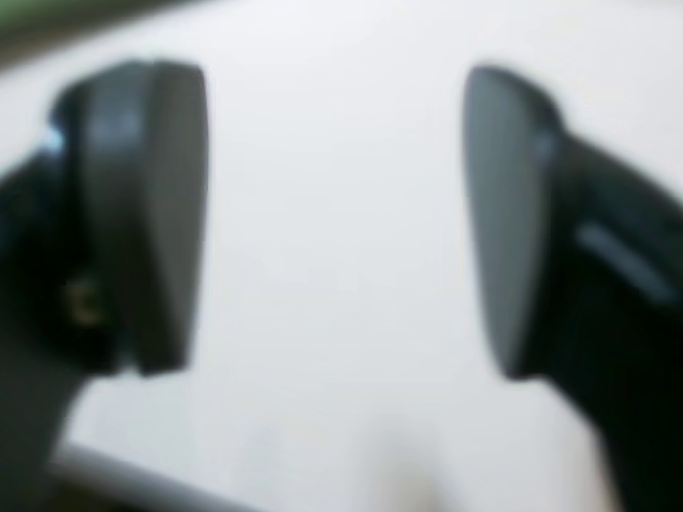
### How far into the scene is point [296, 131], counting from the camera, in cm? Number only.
21.4

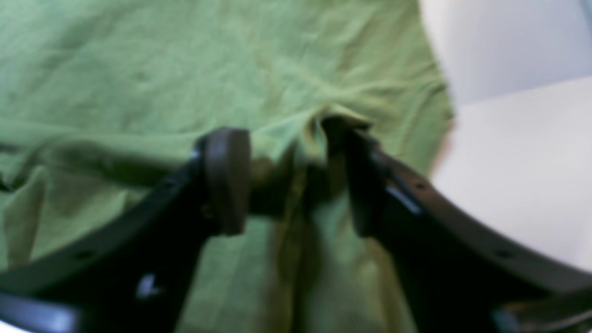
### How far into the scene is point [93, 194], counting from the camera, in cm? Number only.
13.6

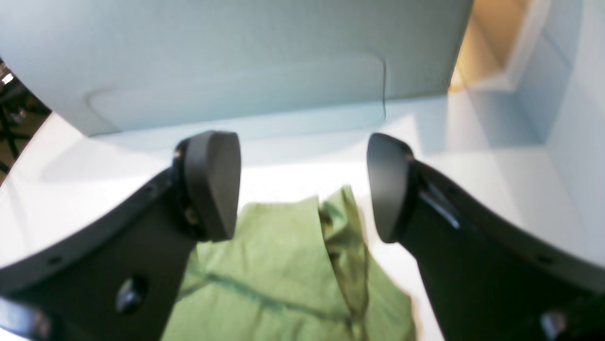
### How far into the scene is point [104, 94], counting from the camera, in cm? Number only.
46.8

